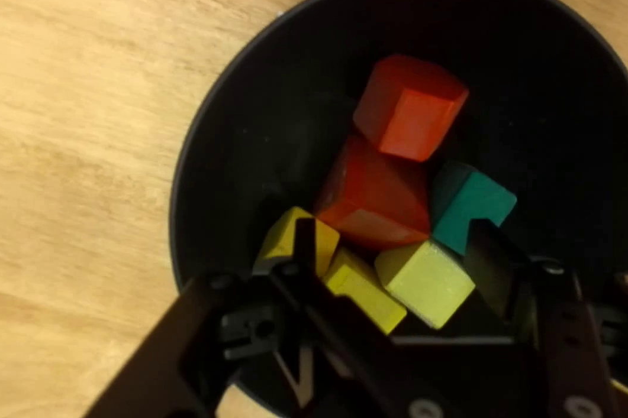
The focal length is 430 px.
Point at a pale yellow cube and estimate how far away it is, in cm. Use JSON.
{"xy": [429, 282], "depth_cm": 17.9}
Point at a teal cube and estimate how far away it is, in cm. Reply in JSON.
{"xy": [473, 205], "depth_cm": 17.4}
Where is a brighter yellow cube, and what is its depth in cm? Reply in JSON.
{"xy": [364, 290], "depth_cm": 17.9}
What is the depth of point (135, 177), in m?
0.197
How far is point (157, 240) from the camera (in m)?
0.205
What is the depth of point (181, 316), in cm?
10.0
